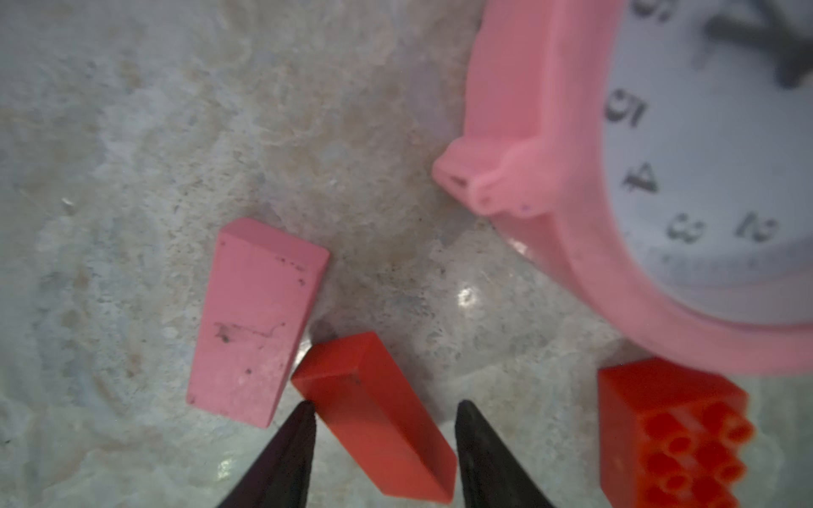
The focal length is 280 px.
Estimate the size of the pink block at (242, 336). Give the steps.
Actual span: about 6.2 cm
Endpoints: (216, 413), (279, 230)
Span in the image = sqrt((279 - 216)^2 + (413 - 230)^2) = 194 px
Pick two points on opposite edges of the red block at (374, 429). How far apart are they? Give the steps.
Actual span: about 3.0 cm
Endpoints: (348, 451), (416, 396)
Span in the image = sqrt((416 - 348)^2 + (451 - 396)^2) = 87 px
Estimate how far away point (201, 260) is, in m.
0.10
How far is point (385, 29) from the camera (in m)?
0.07
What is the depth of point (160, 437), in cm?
12.2
